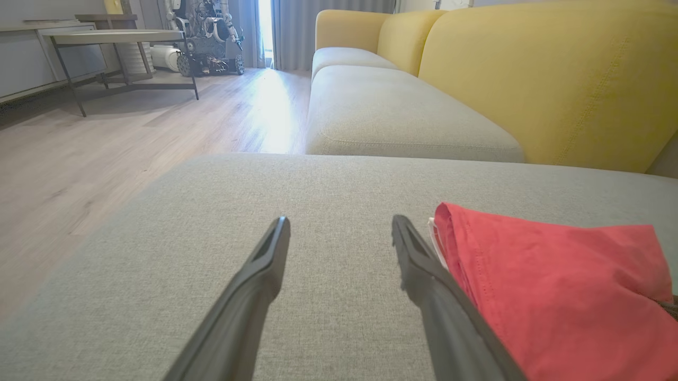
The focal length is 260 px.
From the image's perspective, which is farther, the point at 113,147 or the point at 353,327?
the point at 113,147

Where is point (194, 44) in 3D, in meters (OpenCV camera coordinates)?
(-1.562, -1.715, 2.748)

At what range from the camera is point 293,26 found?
3.236m

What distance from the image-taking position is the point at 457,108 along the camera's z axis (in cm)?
82.1

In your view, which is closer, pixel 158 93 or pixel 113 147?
pixel 113 147

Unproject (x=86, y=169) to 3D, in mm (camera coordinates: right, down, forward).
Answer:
(-1092, -141, 1078)

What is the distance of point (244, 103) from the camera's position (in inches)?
79.05

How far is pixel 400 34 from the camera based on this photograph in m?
1.843

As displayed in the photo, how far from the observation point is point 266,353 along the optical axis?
17.4 centimetres

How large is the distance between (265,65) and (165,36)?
1868 mm

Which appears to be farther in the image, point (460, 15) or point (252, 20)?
point (252, 20)

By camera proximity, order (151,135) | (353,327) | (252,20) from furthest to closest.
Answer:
(252,20)
(151,135)
(353,327)

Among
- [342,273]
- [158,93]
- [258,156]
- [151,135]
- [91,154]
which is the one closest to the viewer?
[342,273]

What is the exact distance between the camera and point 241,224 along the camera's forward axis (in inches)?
11.02

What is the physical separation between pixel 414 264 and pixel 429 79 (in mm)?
1524

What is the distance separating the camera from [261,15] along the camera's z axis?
10.391ft

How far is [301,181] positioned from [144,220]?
0.191 metres

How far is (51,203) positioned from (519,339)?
1.352 m

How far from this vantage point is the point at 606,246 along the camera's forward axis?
0.600 feet

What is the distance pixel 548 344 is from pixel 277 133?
5.168 ft

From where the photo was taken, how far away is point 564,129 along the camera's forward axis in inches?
23.93

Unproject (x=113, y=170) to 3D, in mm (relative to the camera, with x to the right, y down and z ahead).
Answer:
(-967, -133, 1083)

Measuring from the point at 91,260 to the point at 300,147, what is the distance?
4.024 feet
